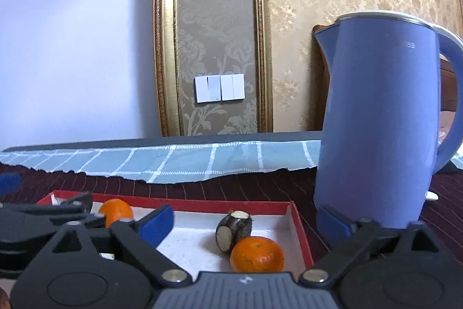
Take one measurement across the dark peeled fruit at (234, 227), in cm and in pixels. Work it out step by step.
True span: about 4.0 cm
Edge pixels: (216, 244), (249, 215)
Span in pixels = sqrt((249 - 216)^2 + (244 - 215)^2) = 44 px
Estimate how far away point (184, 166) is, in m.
0.42
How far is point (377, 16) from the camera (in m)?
0.17
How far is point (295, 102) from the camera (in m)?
0.99
